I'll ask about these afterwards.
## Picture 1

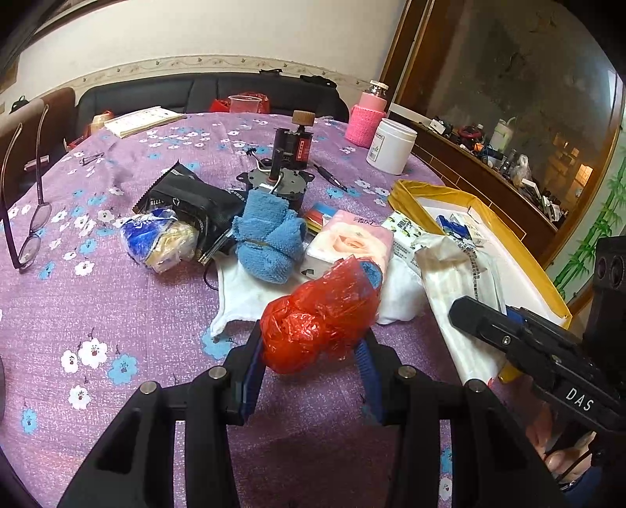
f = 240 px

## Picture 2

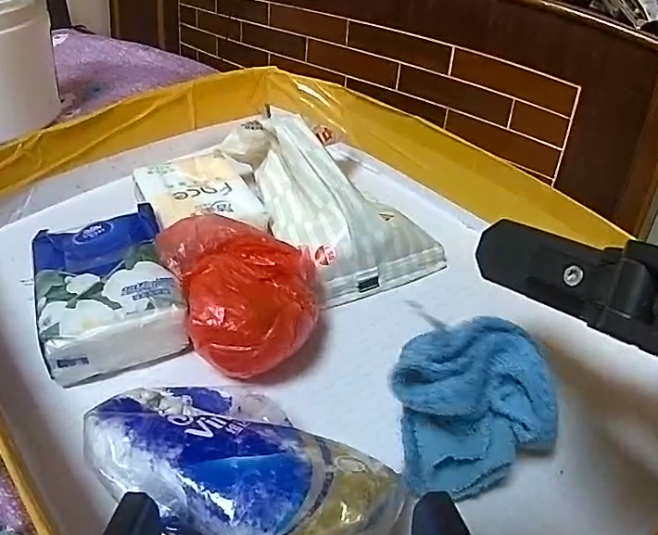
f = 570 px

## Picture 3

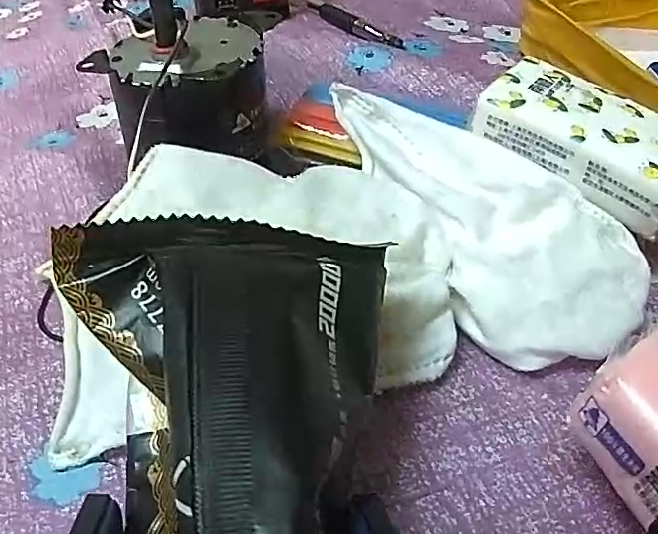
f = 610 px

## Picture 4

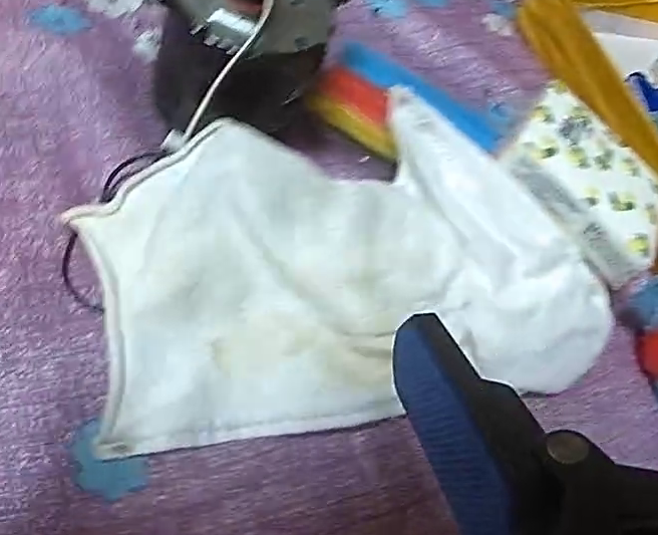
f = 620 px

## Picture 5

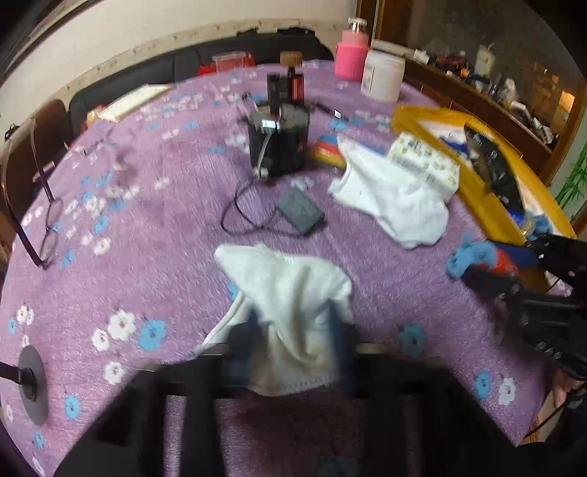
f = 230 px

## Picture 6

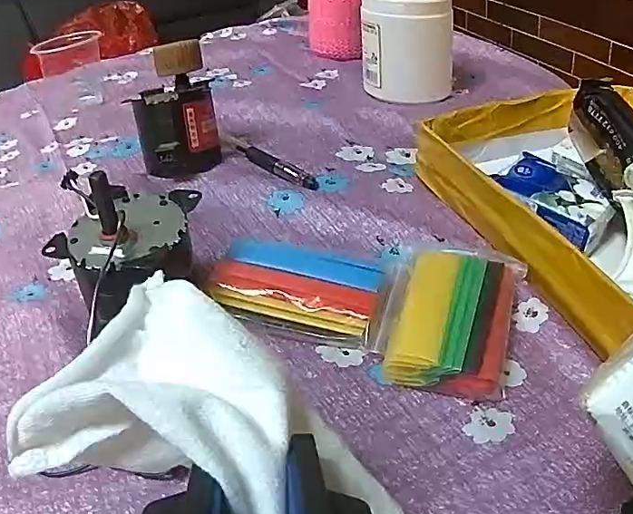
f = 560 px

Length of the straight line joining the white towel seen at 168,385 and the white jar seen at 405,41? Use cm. roughly 42.4 centimetres
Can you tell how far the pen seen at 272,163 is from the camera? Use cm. Roughly 38.6 centimetres.
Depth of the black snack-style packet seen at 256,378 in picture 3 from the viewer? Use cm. It's about 10.1 centimetres away.
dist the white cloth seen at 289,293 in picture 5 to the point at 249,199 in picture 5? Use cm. Around 10.2 centimetres.
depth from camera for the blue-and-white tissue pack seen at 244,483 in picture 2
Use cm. Its depth is about 12.5 centimetres.
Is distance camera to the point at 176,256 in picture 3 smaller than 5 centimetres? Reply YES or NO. NO.
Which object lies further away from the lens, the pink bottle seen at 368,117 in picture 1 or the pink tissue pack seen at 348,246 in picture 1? That would be the pink bottle.
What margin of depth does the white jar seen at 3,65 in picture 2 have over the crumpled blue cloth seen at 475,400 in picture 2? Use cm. It's 17.4 centimetres farther away.
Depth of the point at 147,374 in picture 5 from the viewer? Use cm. 6.0 centimetres.
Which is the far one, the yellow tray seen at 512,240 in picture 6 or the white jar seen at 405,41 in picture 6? Farther: the white jar
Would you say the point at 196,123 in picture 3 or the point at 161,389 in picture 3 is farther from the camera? Farther: the point at 196,123 in picture 3
